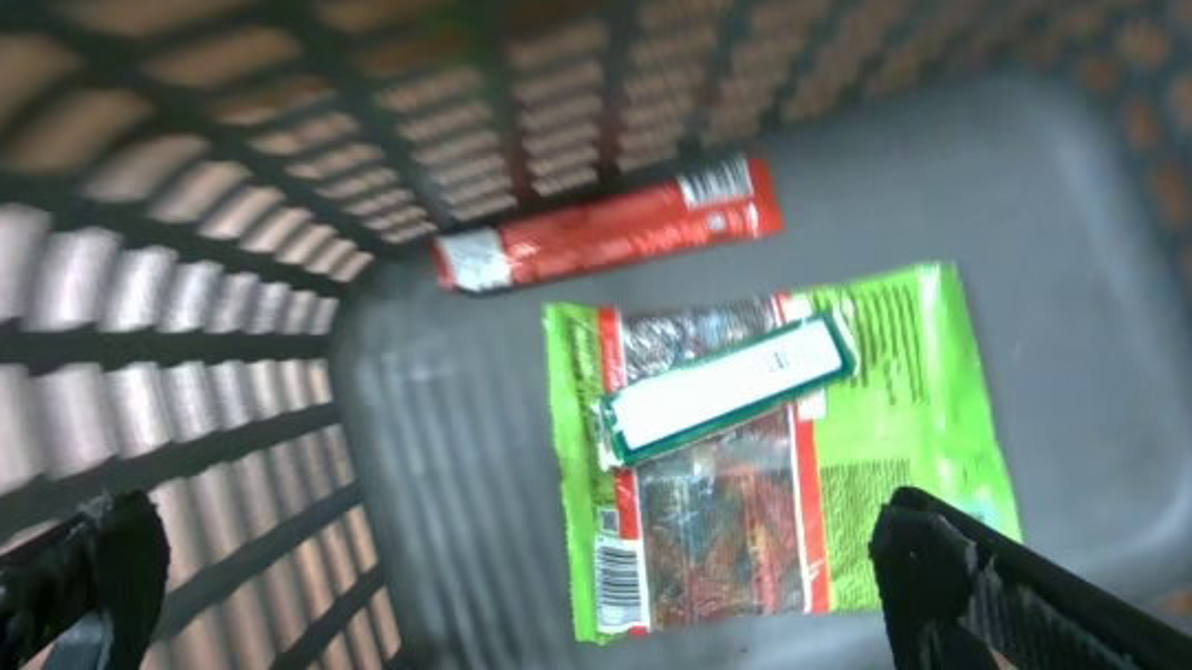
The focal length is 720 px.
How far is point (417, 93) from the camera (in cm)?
19.1
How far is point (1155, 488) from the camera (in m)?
0.29
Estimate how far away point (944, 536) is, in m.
0.08
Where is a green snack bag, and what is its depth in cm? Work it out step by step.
Position in the image: (721, 530)
Opposite edges: (562, 475), (991, 429)
Size in pixels = sqrt((991 - 562)^2 + (475 - 429)^2) = 431 px
Physical size: about 18.4 cm
Depth = focal length * physical size / size in pixels = 720 * 18.4 / 431 = 30.7 cm
